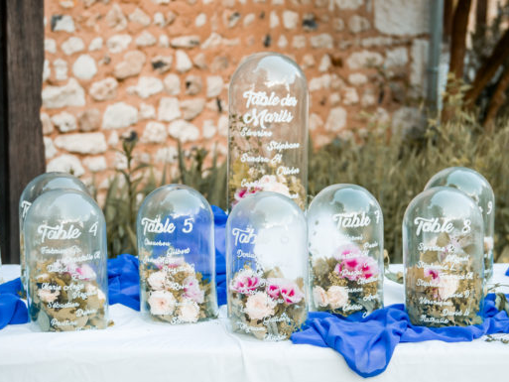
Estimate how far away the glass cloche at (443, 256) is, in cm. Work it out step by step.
Edge pixels: (443, 186), (443, 326)
Real size ≈ 34.4 cm
Size in the image = 326 − 186 = 140 px
Focal length ≈ 850 px
Distance from the camera = focal length × real size / size in the image = 850 × 34.4 / 140 = 208.9 cm
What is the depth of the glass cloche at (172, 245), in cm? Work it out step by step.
Edge pixels: (173, 184), (179, 324)
Real size ≈ 35.5 cm
Size in the image = √((179 − 173)² + (324 − 184)²) = 140 px
Distance from the camera = focal length × real size / size in the image = 850 × 35.5 / 140 = 215.5 cm
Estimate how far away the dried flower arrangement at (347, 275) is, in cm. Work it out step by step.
Edge pixels: (346, 244), (346, 315)
Real size ≈ 18.1 cm
Size in the image = 315 − 244 = 71 px
Distance from the camera = focal length × real size / size in the image = 850 × 18.1 / 71 = 216.7 cm
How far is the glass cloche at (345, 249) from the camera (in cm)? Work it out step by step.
Edge pixels: (343, 183), (347, 315)
Real size ≈ 33.6 cm
Size in the image = √((347 − 343)² + (315 − 183)²) = 132 px
Distance from the camera = focal length × real size / size in the image = 850 × 33.6 / 132 = 216.4 cm
